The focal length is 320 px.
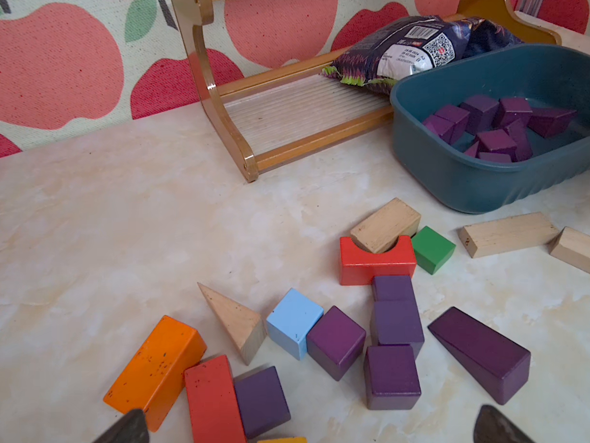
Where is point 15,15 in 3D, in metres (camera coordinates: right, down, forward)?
(-0.324, -0.223, 0.398)

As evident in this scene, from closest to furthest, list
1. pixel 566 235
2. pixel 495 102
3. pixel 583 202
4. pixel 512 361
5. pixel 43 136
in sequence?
pixel 512 361, pixel 566 235, pixel 583 202, pixel 495 102, pixel 43 136

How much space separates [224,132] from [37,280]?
8.90 inches

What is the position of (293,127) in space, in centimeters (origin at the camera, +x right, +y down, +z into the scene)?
(-0.2, -11.4, 42.6)

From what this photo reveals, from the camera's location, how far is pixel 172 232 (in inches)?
12.76

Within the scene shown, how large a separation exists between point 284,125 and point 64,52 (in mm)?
294

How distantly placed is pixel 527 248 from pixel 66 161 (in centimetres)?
51.7

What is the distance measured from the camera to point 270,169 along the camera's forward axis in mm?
373

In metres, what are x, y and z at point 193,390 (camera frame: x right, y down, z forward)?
(-0.066, 0.103, 0.208)

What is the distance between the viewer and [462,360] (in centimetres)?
21.7

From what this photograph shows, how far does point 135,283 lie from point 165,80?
1.081 ft

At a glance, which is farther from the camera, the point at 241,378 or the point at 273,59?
the point at 273,59

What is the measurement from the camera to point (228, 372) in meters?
0.215

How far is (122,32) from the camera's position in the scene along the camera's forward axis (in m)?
0.448

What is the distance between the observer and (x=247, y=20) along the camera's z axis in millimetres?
502

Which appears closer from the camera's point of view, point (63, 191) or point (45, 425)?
point (45, 425)

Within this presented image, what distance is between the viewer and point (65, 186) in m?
0.384

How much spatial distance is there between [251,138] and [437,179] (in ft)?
0.750

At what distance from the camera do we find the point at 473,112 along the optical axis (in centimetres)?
37.3

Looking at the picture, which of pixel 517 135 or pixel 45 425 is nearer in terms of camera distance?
pixel 45 425

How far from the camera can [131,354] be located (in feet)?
0.804

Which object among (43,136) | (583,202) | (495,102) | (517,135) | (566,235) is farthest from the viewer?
(43,136)

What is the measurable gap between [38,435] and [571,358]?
1.202 feet
